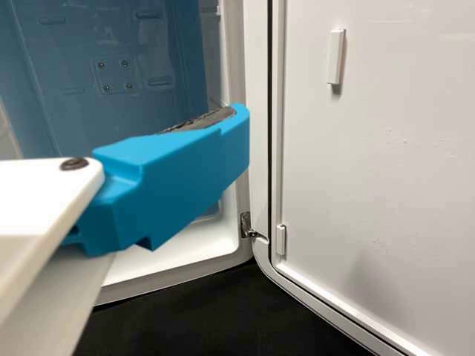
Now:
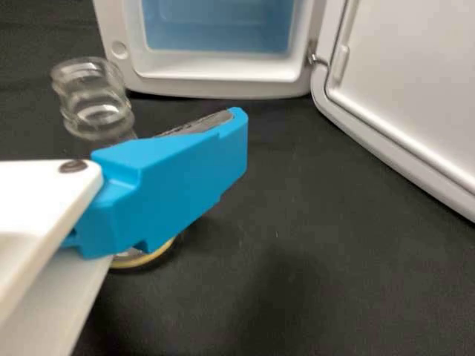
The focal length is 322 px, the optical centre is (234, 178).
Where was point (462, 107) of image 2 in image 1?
[432, 307]
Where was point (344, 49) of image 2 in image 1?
[281, 228]
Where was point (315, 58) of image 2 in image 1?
[251, 230]
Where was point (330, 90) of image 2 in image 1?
[276, 263]
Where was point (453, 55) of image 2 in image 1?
[403, 252]
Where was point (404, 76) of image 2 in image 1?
[355, 263]
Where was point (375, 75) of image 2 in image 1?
[321, 256]
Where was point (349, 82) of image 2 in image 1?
[295, 257]
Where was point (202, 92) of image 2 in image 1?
[132, 289]
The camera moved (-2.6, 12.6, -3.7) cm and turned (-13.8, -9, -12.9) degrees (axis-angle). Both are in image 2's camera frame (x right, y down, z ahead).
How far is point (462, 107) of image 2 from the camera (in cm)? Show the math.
Same point in image 1: (432, 307)
Lens distortion: small
Without the rotation = (432, 307) rotated by (13.8, 9, 12.9) degrees = (461, 279)
Parallax in y = 279 - 107 = 172 px
Pixels from centre = 279 - 178 = 101 px
Depth = (focal length * move down - pixels from centre * move ahead) / parallax = (322 * 12.6 - 101 * (-3.7)) / 172 = (4057.2 - (-373.7)) / 172 = 4430.9 / 172 = 25.8 cm
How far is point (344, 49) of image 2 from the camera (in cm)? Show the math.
Same point in image 1: (281, 228)
Lens distortion: small
Without the rotation = (281, 228) rotated by (13.8, 9, 12.9) degrees = (329, 166)
Parallax in y = 166 - 49 = 117 px
Pixels from centre = 166 - 178 = -12 px
Depth = (focal length * move down - pixels from centre * move ahead) / parallax = (322 * 12.6 - (-12) * (-3.7)) / 117 = (4057.2 - 44.4) / 117 = 4012.8 / 117 = 34.3 cm
